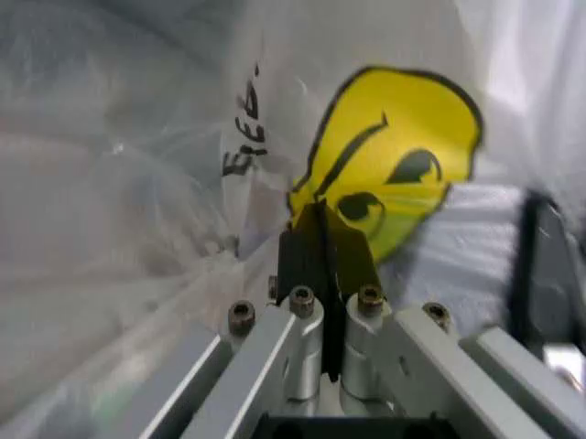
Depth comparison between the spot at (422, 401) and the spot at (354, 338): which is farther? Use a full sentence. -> Of the spot at (422, 401) and the spot at (354, 338), the one sitting further away is the spot at (354, 338).
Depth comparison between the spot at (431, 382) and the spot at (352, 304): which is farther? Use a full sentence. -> Of the spot at (431, 382) and the spot at (352, 304), the one sitting further away is the spot at (352, 304).
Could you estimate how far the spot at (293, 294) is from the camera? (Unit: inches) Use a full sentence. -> Looking through the camera, the spot at (293, 294) is about 3.6 inches away.
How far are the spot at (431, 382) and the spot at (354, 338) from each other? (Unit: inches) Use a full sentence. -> The estimated distance from the spot at (354, 338) to the spot at (431, 382) is 1.1 inches.
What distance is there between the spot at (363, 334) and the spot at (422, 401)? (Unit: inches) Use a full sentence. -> The real-world distance between the spot at (363, 334) and the spot at (422, 401) is approximately 0.8 inches.
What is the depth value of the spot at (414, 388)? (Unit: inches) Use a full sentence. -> The spot at (414, 388) has a depth from the camera of 2.8 inches.
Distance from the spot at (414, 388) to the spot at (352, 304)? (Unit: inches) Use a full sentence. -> The vector from the spot at (352, 304) to the spot at (414, 388) has a length of 1.0 inches.
